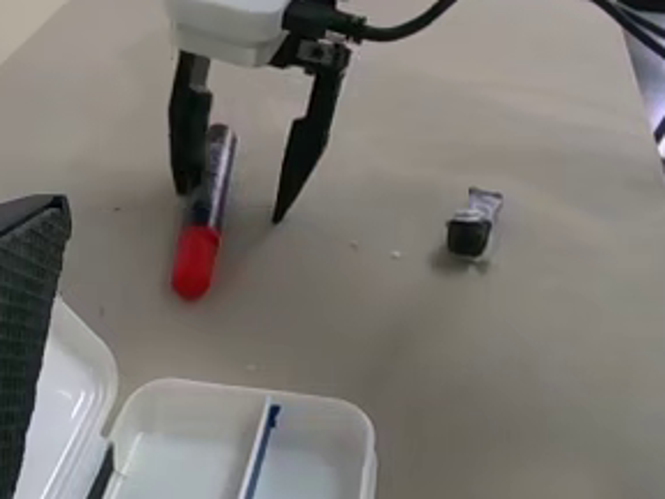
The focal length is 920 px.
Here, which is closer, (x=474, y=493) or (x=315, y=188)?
(x=474, y=493)

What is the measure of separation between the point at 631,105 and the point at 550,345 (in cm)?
22.4

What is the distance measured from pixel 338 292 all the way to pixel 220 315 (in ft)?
0.170

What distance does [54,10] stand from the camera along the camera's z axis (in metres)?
0.614

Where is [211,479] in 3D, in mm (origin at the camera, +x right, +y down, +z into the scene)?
(-41, 77, 311)

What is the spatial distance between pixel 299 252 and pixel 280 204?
25mm

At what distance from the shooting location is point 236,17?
350 mm

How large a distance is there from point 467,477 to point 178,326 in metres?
0.127

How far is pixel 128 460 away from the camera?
0.313m

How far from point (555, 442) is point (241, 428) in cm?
11.2

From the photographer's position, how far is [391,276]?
40.2 centimetres

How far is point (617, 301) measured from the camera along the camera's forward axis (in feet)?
1.298

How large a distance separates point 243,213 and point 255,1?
0.115 m

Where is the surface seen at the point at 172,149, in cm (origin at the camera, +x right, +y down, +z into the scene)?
(-7.4, -4.6, 41.5)

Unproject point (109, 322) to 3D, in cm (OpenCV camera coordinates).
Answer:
(-8.9, 2.9, 36.7)

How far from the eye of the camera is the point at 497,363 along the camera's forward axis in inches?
14.26

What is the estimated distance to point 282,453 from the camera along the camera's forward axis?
31.9 centimetres

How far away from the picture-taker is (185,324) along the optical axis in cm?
36.9

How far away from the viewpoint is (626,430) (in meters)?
0.338

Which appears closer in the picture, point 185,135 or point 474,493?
point 474,493
